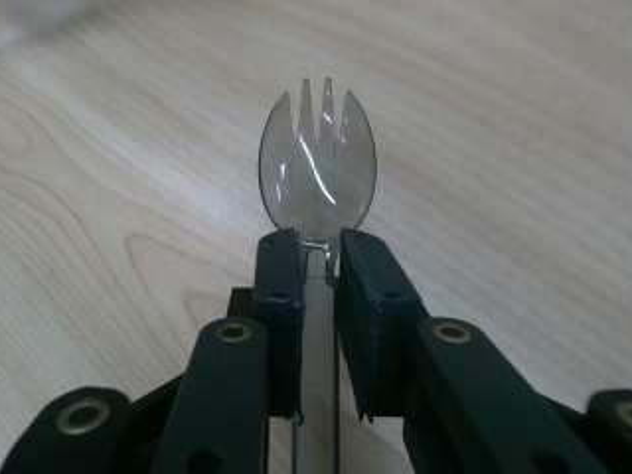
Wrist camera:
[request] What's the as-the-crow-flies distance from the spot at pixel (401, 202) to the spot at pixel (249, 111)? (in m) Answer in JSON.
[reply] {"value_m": 0.06}
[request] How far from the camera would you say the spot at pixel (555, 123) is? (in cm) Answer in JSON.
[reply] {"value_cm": 15}
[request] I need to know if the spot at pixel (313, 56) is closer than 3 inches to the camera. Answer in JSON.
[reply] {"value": false}
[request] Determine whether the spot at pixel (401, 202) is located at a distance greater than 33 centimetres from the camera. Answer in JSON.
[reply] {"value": false}
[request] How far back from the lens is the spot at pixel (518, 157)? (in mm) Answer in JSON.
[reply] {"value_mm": 146}
